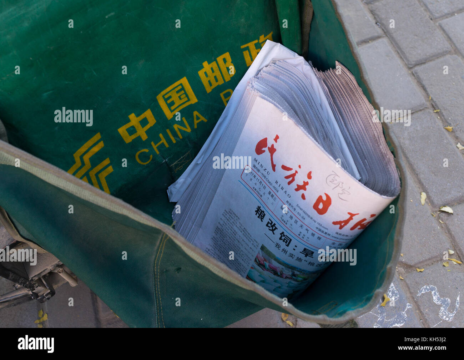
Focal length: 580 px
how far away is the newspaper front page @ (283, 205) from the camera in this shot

around 79.0 cm

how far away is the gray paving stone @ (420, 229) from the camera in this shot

around 121.6 cm

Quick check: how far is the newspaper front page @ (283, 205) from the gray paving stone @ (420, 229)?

around 54.0 cm

